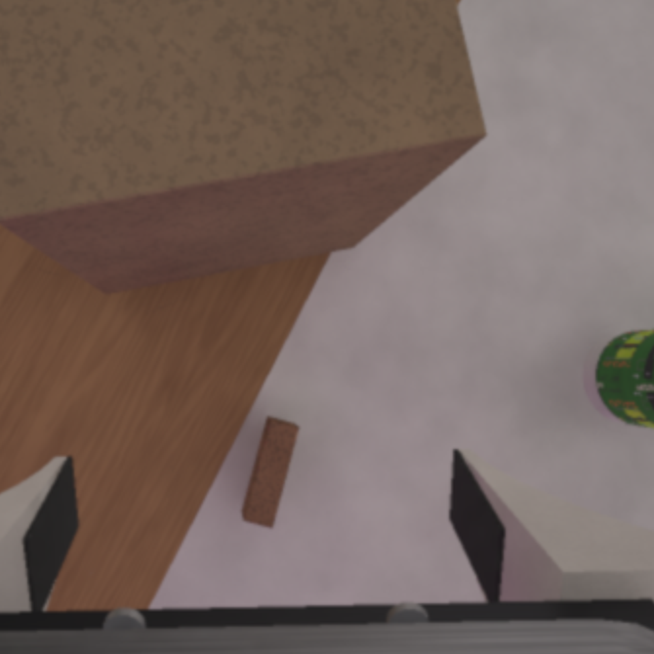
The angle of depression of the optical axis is 80°.
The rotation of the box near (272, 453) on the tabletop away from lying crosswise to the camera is 75°.
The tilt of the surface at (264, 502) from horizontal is 0°.
